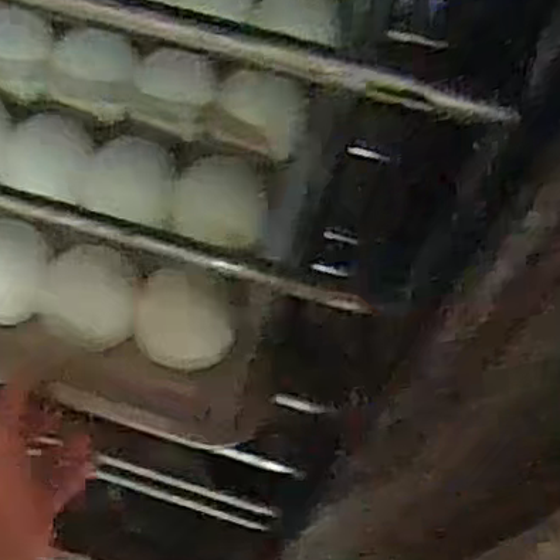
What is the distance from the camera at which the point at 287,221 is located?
74.1 cm

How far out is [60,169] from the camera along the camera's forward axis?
2.361 feet

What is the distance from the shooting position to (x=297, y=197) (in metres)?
0.74

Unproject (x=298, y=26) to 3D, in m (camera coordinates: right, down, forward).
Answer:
(0.011, -0.223, 0.828)

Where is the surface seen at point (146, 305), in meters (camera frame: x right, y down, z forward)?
(-0.105, 0.020, 0.665)

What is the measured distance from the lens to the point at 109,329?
665 mm

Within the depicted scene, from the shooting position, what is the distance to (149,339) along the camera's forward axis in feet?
2.18

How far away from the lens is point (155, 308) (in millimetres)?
665

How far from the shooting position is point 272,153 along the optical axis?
74.6 cm

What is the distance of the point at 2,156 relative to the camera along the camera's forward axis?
0.71m

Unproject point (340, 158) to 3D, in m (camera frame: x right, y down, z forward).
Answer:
(0.047, -0.097, 0.748)

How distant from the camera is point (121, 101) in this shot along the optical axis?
74.6 centimetres
